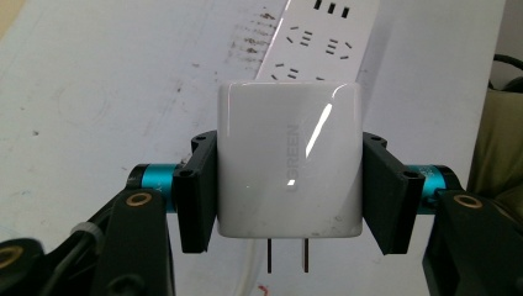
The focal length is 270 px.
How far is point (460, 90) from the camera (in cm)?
26.8
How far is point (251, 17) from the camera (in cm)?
29.2
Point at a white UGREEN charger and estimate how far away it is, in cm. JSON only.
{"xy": [289, 122], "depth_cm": 9.6}
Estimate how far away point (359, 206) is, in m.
0.096
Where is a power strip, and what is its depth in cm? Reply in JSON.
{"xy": [320, 40], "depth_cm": 25.2}
